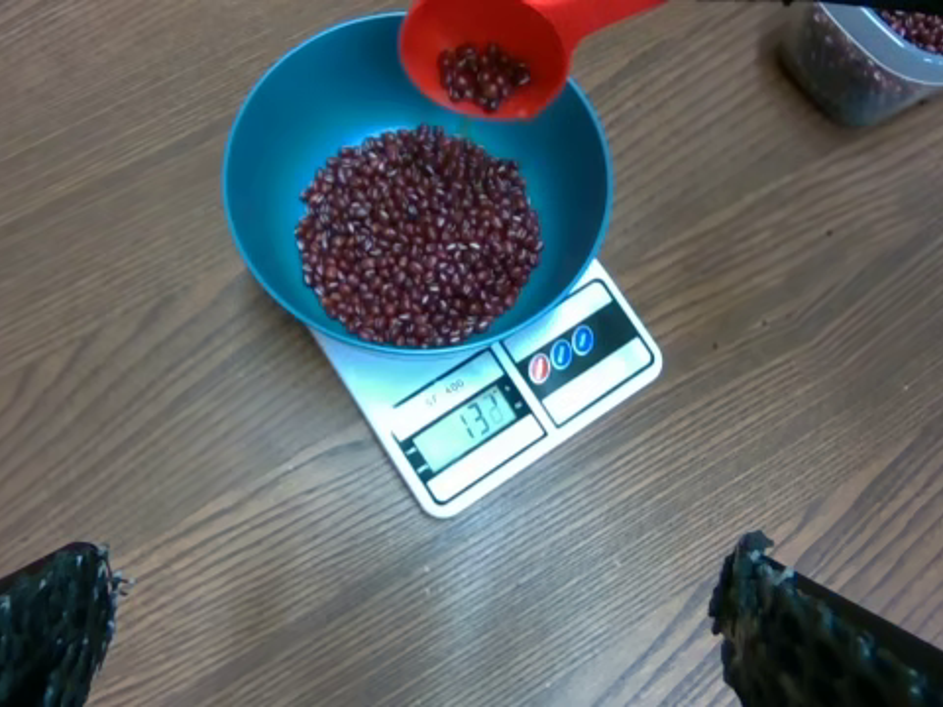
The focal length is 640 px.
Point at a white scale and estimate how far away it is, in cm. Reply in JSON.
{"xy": [474, 411], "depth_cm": 33.1}
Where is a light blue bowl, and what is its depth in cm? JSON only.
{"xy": [334, 95], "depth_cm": 32.2}
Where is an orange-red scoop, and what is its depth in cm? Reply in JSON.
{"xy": [535, 28], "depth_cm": 22.7}
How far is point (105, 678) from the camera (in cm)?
30.9
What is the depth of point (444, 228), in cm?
32.4
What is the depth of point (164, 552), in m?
0.33
